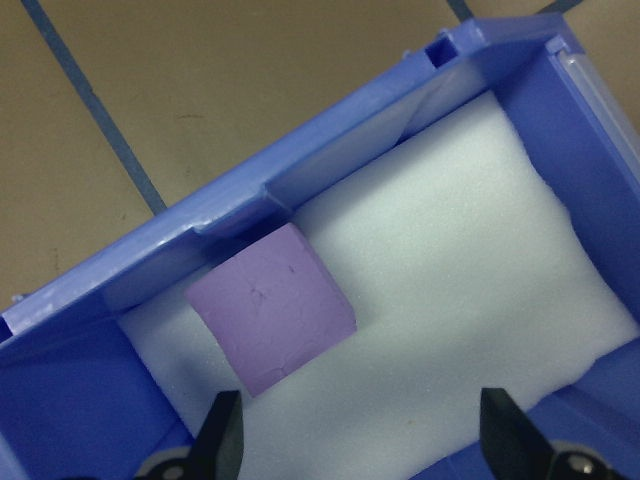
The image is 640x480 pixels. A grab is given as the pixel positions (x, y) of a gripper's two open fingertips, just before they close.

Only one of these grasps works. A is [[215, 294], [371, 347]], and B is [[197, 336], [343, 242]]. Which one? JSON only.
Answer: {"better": "B", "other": "finger_hits_object"}

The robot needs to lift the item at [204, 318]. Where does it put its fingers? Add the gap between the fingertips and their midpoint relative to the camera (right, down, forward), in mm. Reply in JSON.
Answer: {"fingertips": [[210, 345], [345, 257]], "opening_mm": 83, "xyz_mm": [-23, 31, 237]}

